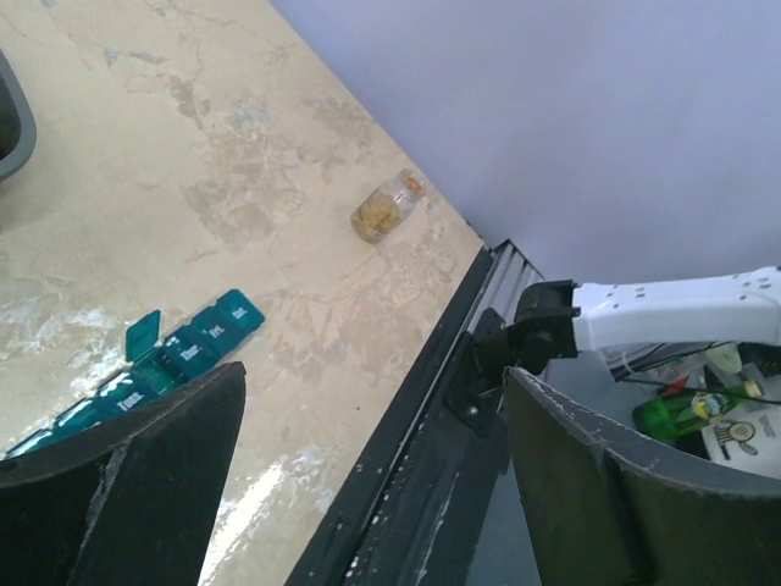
A tool is carried from the green bottle located at [679, 414] straight over to the small tan bottle located at [388, 206]. Does it head right or left in the picture?
Answer: left
After the wrist spins the camera half a turn around its viewing axis, where would the small tan bottle located at [388, 206] be relative to the green bottle located at [679, 414]: right or left?
Answer: right
